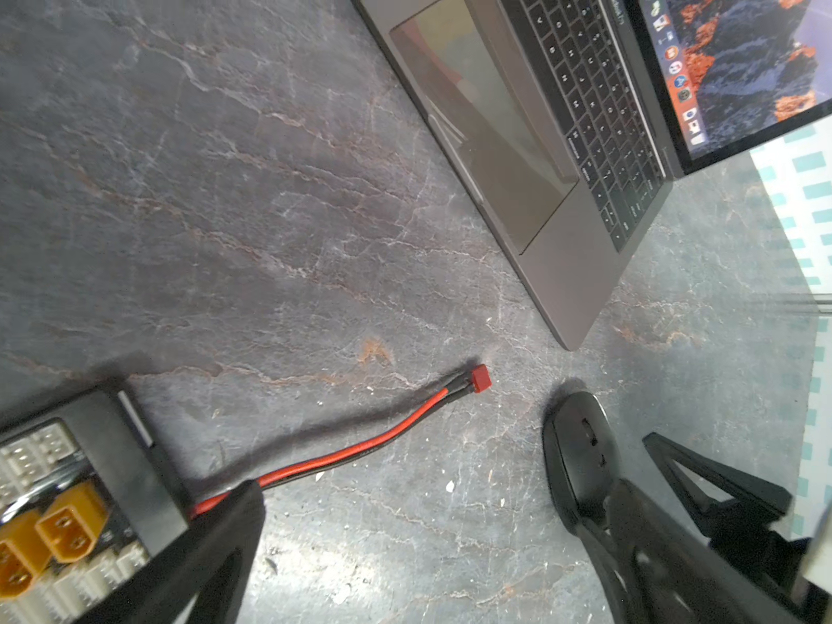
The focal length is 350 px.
How much does the wrist need to advance for the fingertips to be even with the red-tipped plug?

Roughly 0.103 metres.

How far are the fingers' ends from the connector board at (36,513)?

Roughly 0.119 metres.

Tell the distance of the fingers tips to the black oval mouse.

Roughly 0.184 metres.

Compute the lateral displacement of the red-tipped plug from the center of the fingertips.

0.029 metres right.

